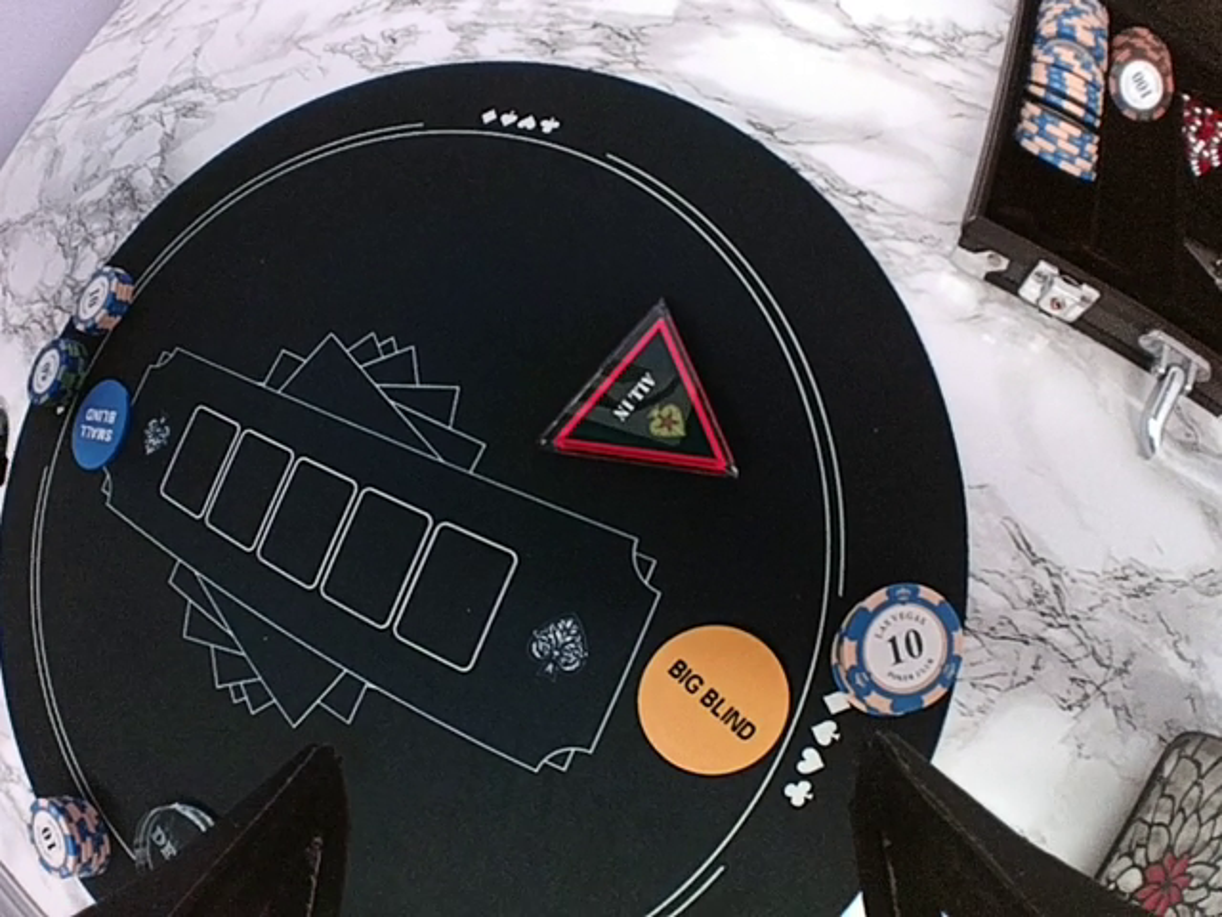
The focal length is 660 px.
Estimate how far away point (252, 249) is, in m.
0.290
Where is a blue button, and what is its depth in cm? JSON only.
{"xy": [100, 428], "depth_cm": 27.5}
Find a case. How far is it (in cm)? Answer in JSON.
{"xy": [1093, 253], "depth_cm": 18.3}
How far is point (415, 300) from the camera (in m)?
0.262
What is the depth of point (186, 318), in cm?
28.7
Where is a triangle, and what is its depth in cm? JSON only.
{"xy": [642, 411], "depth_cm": 22.7}
